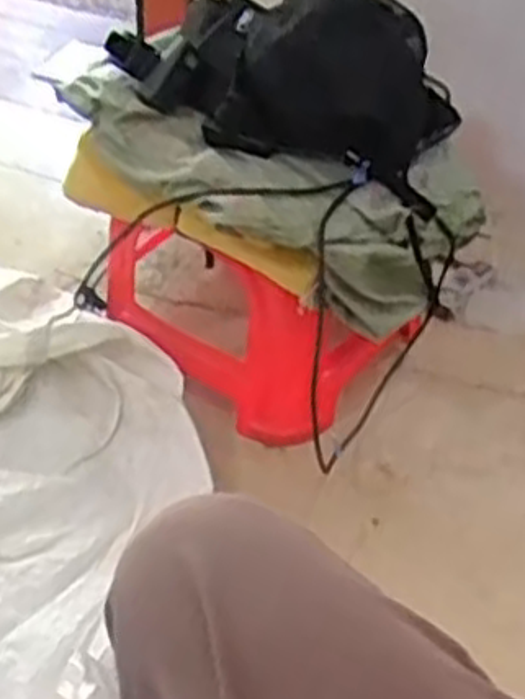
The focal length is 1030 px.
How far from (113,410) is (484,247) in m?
0.557

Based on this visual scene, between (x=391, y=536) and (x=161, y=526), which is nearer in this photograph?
(x=161, y=526)

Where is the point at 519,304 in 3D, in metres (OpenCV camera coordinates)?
(0.331, -0.057, 1.323)

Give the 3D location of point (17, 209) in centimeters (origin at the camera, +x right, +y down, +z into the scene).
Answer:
(-32.2, -18.3, 136.7)

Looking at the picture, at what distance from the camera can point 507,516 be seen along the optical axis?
1.063m

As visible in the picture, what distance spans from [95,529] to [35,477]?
0.303 ft

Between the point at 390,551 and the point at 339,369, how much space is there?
0.203 m

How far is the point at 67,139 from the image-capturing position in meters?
1.369

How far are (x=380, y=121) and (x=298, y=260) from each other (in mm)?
137

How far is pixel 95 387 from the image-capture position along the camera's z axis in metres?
1.117

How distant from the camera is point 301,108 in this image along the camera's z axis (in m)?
0.911

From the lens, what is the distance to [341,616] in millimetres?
406

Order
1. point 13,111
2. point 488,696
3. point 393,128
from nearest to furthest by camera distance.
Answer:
1. point 488,696
2. point 393,128
3. point 13,111

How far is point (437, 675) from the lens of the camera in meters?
0.403

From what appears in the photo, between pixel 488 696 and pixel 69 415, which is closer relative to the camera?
pixel 488 696

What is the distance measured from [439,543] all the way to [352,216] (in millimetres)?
346

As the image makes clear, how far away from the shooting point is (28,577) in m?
0.955

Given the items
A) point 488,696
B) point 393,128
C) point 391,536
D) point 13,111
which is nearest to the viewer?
point 488,696

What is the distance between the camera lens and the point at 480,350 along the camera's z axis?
1279mm

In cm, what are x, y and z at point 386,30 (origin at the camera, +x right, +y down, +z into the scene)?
(10.8, -27.6, 90.8)

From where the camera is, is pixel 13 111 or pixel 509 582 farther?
pixel 13 111

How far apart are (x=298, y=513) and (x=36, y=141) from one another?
67.6 centimetres

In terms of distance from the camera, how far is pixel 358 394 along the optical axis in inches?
50.44
